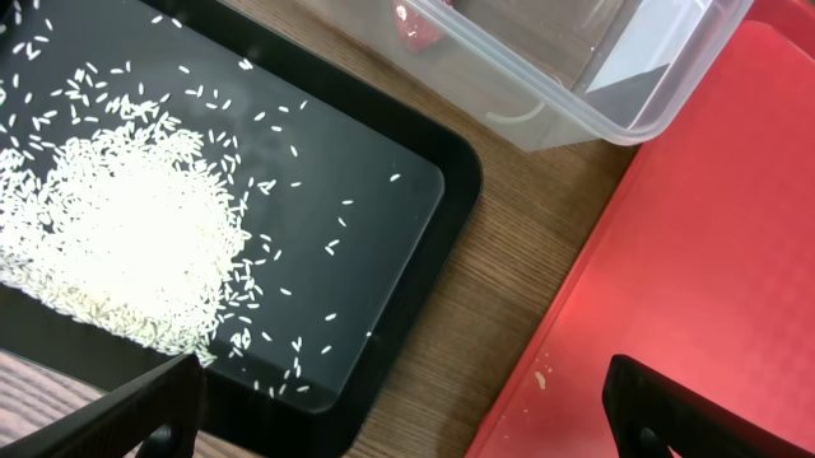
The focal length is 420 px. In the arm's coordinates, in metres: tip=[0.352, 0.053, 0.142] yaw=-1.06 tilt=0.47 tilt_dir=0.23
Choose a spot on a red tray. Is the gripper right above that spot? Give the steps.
Red tray: at (685, 297)
Where the gripper would land: (369, 285)
Error right in the image ≈ 0.212 m
Error up in the image ≈ -0.010 m
Image right, in the arm's axes = (cos(yaw), sin(yaw)) = (cos(-1.06), sin(-1.06)) = (0.489, -0.872)
Image up, in the arm's axes = (-sin(yaw), cos(yaw)) = (0.872, 0.489)
Move = error right · image right + error up · image up = 0.212 · (0.489, -0.872) + (-0.010) · (0.872, 0.489) = (0.095, -0.190) m
Goal = tip + move = (0.352, 0.053) + (0.095, -0.190) = (0.447, -0.137) m
Distance to move = √(0.095² + (-0.190)²) = 0.212 m
Lined up (within 0.02 m)? 0.212 ≥ 0.02, so no
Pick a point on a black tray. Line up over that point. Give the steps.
Black tray: at (307, 425)
Where the gripper would land: (369, 285)
Error right in the image ≈ -0.035 m
Error up in the image ≈ -0.078 m
Image right, in the arm's axes = (cos(yaw), sin(yaw)) = (cos(-1.06), sin(-1.06)) = (0.489, -0.872)
Image up, in the arm's axes = (-sin(yaw), cos(yaw)) = (0.872, 0.489)
Move = error right · image right + error up · image up = -0.035 · (0.489, -0.872) + (-0.078) · (0.872, 0.489) = (-0.085, -0.008) m
Goal = tip + move = (0.352, 0.053) + (-0.085, -0.008) = (0.267, 0.045) m
Distance to move = √((-0.085)² + (-0.008)²) = 0.085 m
Lined up already (within 0.02 m)? 0.085 ≥ 0.02, so no
